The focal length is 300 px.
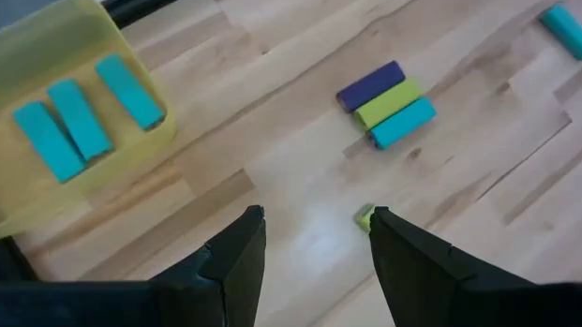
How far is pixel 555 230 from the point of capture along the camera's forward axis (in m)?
0.346

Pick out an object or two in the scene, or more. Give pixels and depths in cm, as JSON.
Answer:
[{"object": "yellow tray", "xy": [45, 196], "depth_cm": 27.6}]

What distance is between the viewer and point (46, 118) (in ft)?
0.888

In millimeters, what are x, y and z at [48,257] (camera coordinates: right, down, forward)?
(-220, 85, 271)

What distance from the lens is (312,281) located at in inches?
11.83

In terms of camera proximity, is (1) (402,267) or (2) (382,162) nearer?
(1) (402,267)

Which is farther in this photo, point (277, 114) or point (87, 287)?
point (277, 114)

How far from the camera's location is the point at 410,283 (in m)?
0.076

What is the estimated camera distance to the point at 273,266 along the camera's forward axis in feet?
0.975

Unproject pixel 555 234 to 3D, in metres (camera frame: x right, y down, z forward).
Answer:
(0.305, 0.082, 0.345)

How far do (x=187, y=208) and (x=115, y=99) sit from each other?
0.128m

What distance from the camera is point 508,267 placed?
0.332 meters

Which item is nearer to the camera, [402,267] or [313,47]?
[402,267]

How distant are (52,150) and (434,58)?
15.90 inches

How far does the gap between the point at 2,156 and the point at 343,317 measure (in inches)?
14.03

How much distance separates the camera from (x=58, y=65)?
28.1cm

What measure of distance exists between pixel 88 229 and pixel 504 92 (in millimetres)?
474

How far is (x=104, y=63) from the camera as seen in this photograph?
0.282 m
